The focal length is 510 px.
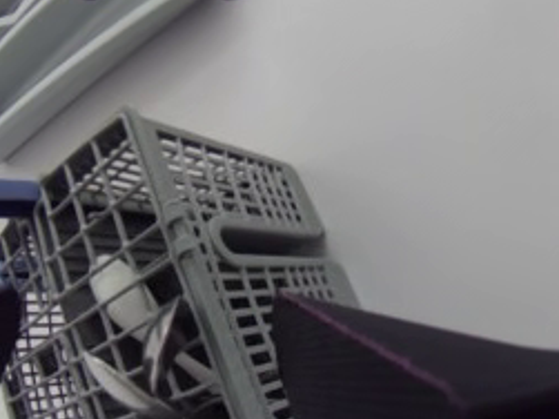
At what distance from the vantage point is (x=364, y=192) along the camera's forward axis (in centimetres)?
25.9

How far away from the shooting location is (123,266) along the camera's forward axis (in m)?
0.183

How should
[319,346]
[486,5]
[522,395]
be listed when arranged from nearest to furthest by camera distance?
[522,395], [319,346], [486,5]

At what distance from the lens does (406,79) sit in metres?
0.250

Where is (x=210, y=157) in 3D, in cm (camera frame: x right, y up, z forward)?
(-3.0, 2.3, 21.8)

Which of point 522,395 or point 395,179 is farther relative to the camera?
point 395,179

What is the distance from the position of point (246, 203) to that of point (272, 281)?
0.131 ft

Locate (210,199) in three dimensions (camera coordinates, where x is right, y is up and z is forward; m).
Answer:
(-0.028, 0.004, 0.201)

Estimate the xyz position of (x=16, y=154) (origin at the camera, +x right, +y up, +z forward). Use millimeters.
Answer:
(-265, 54, 460)

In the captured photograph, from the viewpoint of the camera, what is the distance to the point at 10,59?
1.358 feet

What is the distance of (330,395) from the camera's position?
0.079 metres

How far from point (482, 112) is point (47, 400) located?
241 millimetres

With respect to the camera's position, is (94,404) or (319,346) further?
(94,404)

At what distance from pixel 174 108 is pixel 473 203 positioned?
0.688 ft

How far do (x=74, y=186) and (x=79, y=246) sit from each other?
2.5cm

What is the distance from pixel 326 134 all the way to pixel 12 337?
0.685 feet

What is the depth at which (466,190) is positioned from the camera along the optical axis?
230mm

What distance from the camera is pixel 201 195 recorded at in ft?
0.649

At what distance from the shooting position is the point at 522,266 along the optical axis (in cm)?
21.2

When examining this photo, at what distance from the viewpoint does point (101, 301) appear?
18.3 cm

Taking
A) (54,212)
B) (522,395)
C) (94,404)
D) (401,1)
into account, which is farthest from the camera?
(401,1)

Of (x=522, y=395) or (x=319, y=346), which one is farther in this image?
(x=319, y=346)
